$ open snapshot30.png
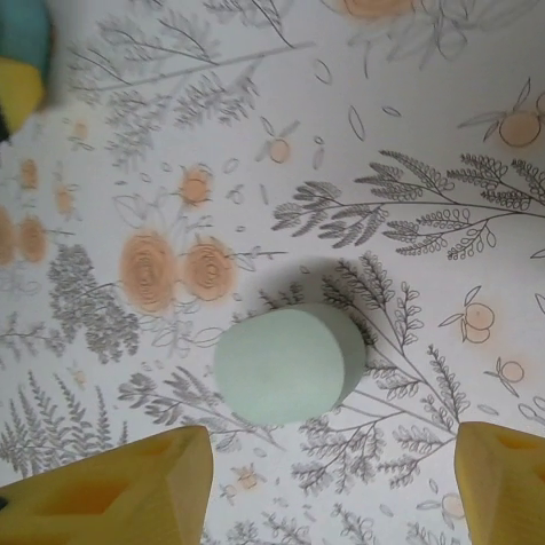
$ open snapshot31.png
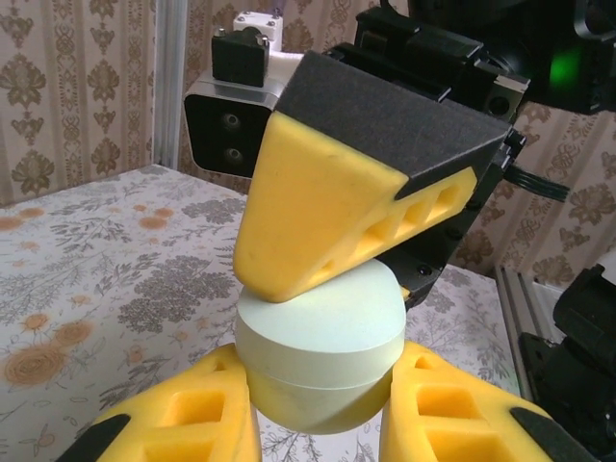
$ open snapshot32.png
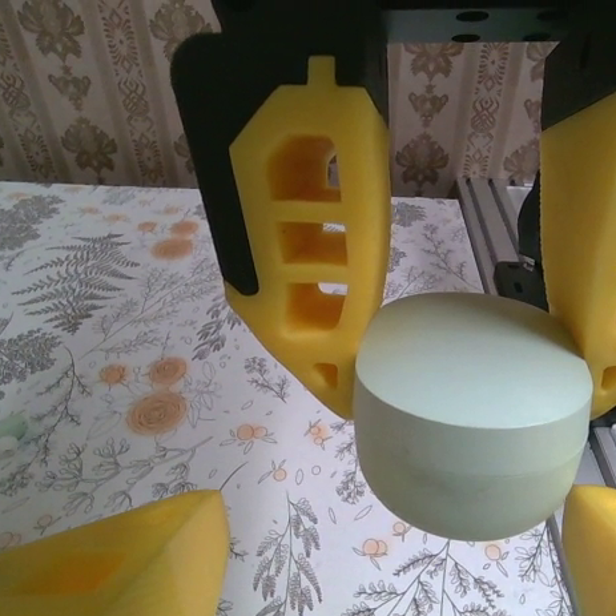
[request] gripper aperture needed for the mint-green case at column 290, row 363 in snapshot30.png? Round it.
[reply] 0.04 meters.
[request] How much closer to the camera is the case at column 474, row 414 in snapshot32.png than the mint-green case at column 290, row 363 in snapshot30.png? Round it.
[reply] 0.08 meters.
